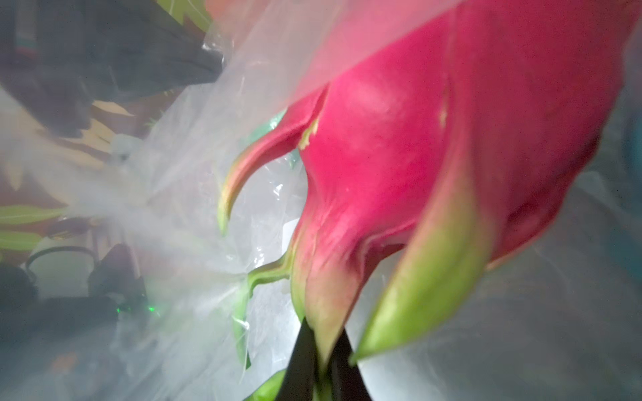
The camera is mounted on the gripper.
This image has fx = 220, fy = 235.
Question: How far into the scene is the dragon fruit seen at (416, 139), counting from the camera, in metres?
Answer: ~0.053 metres

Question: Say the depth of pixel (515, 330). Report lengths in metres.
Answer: ~0.131 metres

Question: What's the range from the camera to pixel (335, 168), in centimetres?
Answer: ~6.6 centimetres

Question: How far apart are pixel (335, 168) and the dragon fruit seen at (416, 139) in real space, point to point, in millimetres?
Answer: ~23 millimetres

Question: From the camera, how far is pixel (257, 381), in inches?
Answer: ~7.3 inches

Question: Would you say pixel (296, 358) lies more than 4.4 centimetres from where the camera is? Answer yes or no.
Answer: yes

